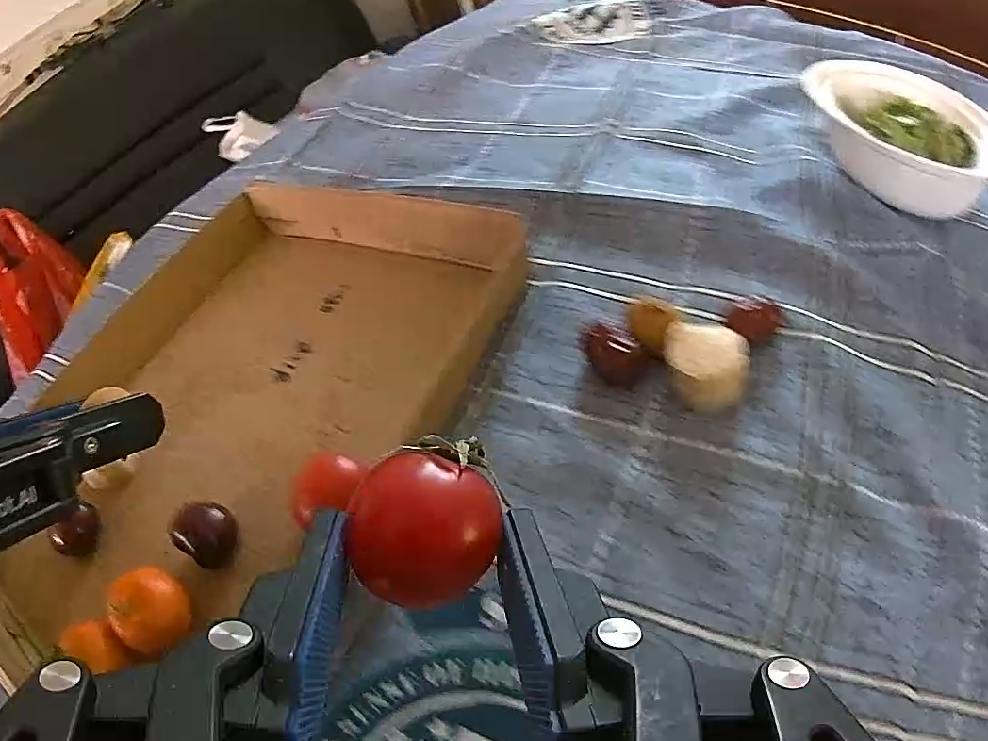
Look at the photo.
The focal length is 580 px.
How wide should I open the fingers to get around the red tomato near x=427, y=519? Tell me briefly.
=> 30 millimetres or so.
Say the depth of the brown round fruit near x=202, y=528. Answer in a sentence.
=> The brown round fruit near x=202, y=528 sits about 214 millimetres away.
